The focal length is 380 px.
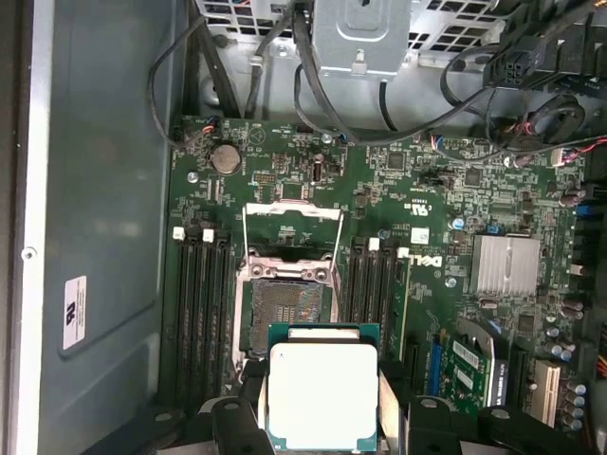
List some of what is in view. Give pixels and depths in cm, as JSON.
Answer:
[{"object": "cpu", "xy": [322, 392], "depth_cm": 14.4}, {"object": "socket", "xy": [285, 314], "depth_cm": 27.8}]

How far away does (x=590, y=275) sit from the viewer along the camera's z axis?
280 millimetres

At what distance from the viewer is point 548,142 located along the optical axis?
28.0cm

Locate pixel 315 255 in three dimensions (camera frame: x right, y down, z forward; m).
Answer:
(0.009, 0.018, 0.283)

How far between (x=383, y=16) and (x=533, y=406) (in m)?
0.298

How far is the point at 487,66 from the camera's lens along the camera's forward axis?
230 mm

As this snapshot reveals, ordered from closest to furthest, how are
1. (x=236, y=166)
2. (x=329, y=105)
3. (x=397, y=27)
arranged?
(x=397, y=27) → (x=329, y=105) → (x=236, y=166)

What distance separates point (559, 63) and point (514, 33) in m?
0.030

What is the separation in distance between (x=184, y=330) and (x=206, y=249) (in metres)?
0.064

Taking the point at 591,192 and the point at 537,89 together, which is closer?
the point at 537,89

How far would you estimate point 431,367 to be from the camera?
287mm

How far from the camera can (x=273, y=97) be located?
0.953 ft

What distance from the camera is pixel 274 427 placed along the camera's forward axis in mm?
145

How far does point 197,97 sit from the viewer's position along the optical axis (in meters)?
0.291

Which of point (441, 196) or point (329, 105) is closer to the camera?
point (329, 105)

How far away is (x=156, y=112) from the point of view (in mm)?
237

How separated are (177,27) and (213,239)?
15.7cm

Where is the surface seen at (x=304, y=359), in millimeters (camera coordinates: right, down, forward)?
(1, 49, 144)
